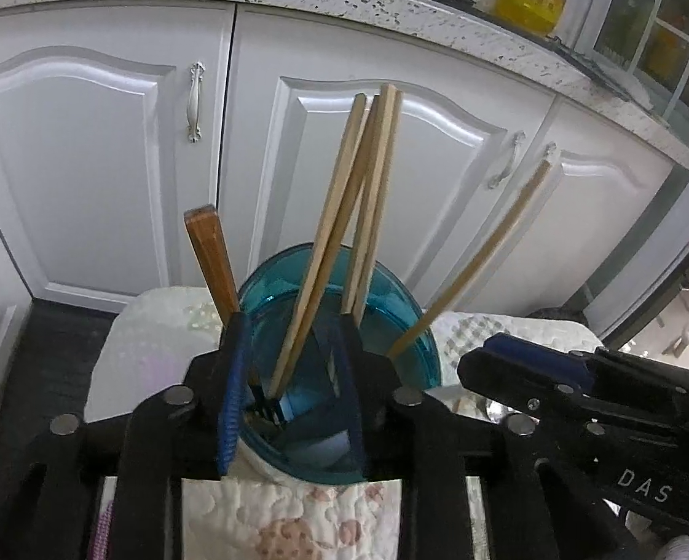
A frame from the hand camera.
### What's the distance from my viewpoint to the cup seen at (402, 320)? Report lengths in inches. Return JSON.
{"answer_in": 8.8}

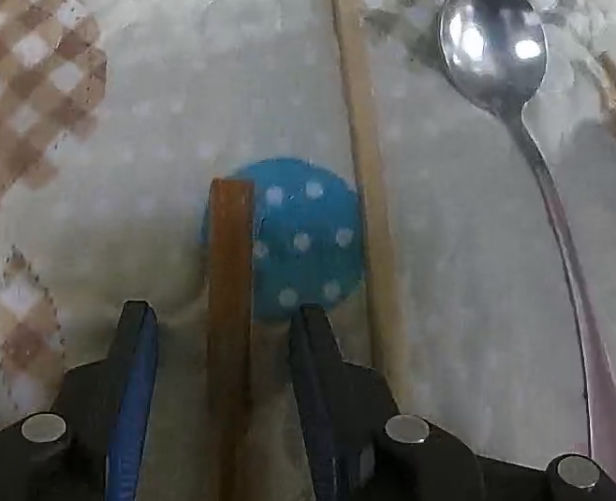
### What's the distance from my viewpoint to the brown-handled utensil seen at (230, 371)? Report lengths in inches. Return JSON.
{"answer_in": 4.8}

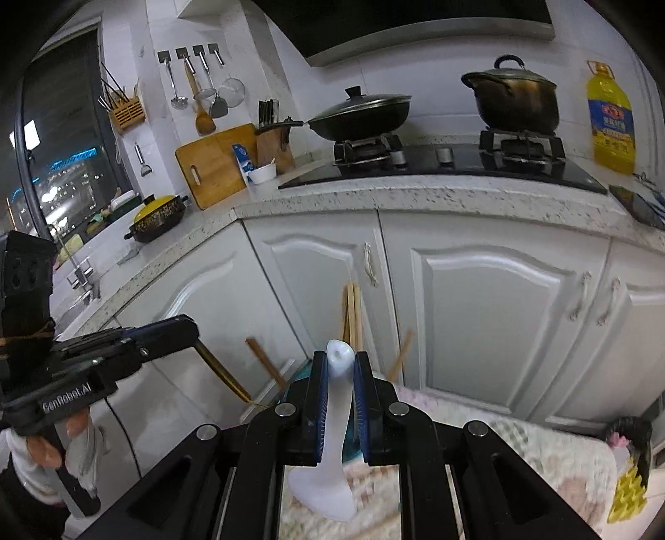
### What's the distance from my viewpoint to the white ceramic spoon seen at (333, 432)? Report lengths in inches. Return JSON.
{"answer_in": 5.0}

